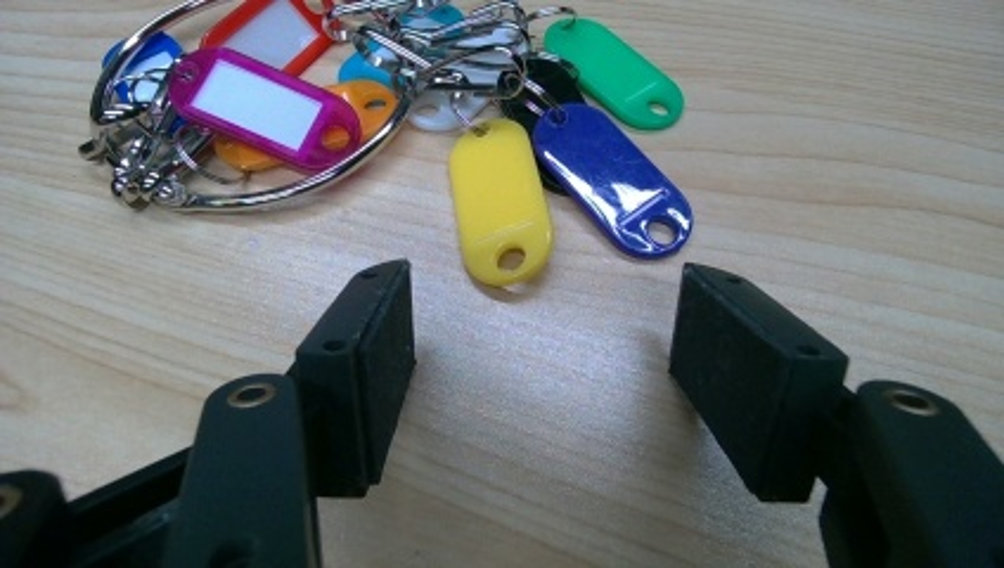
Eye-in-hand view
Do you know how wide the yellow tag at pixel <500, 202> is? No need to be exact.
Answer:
0.02 m
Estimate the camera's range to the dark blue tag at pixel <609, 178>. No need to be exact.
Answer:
0.12 m
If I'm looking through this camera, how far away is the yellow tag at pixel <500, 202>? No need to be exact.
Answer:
0.12 m
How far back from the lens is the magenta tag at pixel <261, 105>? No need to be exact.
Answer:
0.13 m
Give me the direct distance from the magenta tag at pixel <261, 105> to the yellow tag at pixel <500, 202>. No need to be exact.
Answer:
0.07 m
